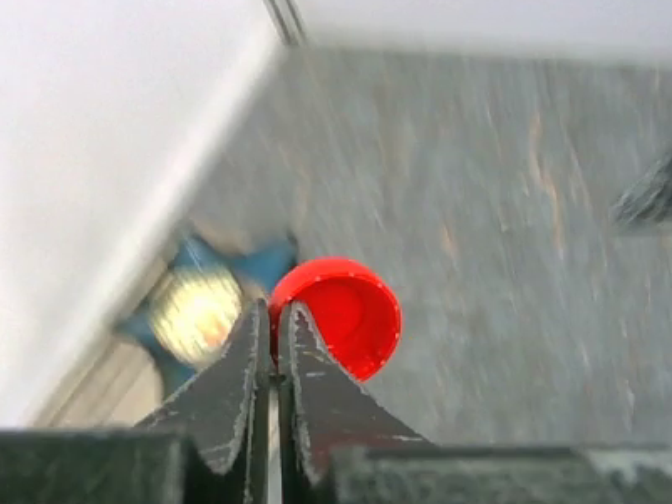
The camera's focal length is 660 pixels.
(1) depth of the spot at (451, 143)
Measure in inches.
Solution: 28.6
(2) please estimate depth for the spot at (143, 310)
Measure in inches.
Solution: 26.5
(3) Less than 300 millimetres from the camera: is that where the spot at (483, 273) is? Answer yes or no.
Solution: no
